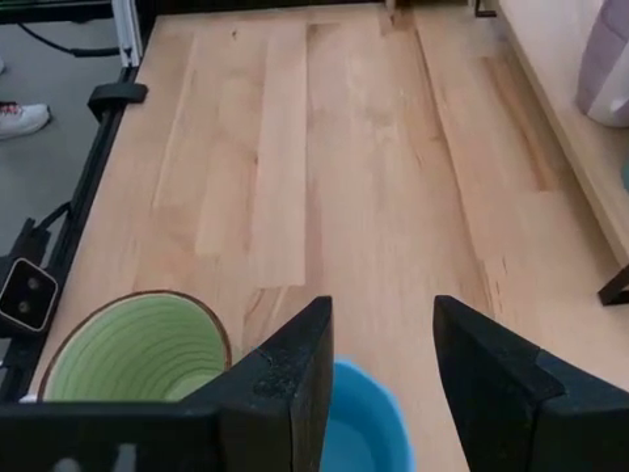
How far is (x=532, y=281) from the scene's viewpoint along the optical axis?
31.8 centimetres

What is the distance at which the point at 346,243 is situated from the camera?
0.355 metres

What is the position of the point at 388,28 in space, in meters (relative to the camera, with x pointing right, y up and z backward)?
(0.093, 0.260, -0.526)

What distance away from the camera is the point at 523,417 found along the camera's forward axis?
0.200 feet

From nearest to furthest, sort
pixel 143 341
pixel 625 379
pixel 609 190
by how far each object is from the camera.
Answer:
1. pixel 143 341
2. pixel 625 379
3. pixel 609 190

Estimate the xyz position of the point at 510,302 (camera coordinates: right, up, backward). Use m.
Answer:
(0.149, -0.050, -0.311)

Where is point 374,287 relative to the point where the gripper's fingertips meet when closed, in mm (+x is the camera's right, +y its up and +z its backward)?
(27, -21, -222)

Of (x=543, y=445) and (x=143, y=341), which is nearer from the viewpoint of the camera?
(x=543, y=445)

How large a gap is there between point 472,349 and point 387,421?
0.462 ft

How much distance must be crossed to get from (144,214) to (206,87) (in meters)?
0.179

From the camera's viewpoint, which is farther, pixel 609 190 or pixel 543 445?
pixel 609 190

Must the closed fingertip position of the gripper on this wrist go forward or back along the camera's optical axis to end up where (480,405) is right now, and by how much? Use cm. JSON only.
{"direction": "back", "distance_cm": 3.2}

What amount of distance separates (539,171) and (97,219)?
0.404 metres

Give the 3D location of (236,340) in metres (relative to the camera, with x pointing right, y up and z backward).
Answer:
(-0.057, -0.077, -0.317)

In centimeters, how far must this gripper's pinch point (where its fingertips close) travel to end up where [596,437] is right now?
6.4

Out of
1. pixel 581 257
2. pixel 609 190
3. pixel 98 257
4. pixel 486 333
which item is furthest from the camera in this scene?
pixel 98 257

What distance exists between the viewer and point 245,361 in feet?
0.232

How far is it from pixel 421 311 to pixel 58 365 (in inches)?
8.95

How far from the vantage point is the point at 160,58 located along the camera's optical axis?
0.529 meters

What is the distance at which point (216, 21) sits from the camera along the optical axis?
22.24 inches

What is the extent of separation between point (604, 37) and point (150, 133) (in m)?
0.420

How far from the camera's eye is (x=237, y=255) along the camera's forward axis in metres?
0.359

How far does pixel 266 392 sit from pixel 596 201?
1.093 feet

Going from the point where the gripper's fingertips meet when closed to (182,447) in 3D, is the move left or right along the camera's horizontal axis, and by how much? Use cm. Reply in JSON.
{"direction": "left", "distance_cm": 3.0}

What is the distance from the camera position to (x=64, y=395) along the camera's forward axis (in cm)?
20.7

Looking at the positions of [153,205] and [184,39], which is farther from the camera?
[184,39]

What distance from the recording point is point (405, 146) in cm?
41.1
